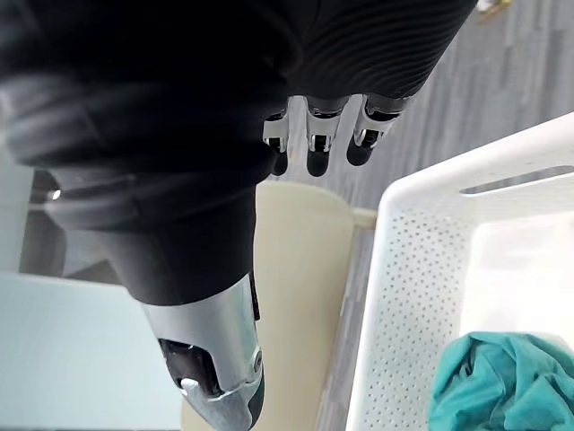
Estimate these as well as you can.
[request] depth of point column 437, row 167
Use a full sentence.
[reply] The camera sees point column 437, row 167 at a depth of 26.9 cm.
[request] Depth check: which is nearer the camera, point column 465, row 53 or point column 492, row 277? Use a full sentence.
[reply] In the comparison between point column 465, row 53 and point column 492, row 277, the closer to the camera is point column 492, row 277.
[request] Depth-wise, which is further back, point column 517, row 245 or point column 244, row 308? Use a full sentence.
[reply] From the camera's viewpoint, the farther of point column 517, row 245 and point column 244, row 308 is point column 517, row 245.
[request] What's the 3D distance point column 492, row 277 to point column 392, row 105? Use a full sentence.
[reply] The Euclidean distance from point column 492, row 277 to point column 392, row 105 measures 25.0 cm.
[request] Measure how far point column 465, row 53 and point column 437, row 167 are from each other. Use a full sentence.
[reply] The distance of point column 465, row 53 from point column 437, row 167 is about 88.2 cm.
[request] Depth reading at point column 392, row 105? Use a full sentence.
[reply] Looking through the camera, point column 392, row 105 is about 12.9 cm away.
